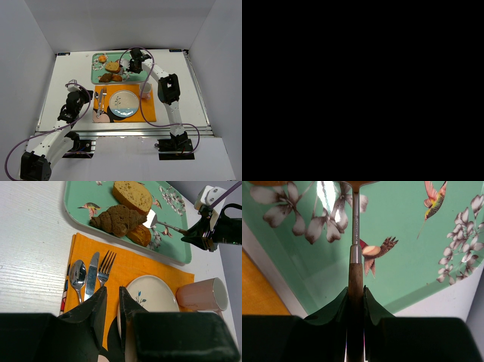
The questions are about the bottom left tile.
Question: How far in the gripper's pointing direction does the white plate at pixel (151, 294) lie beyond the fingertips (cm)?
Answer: 11.4 centimeters

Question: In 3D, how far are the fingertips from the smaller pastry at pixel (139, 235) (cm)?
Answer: 25.6 centimeters

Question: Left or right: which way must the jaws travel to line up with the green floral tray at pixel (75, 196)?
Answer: Left

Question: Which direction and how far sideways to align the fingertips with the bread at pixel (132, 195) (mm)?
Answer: 41 millimeters to the right

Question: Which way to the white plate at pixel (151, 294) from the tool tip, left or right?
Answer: Right

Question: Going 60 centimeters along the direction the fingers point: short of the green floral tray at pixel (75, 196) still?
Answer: Nope

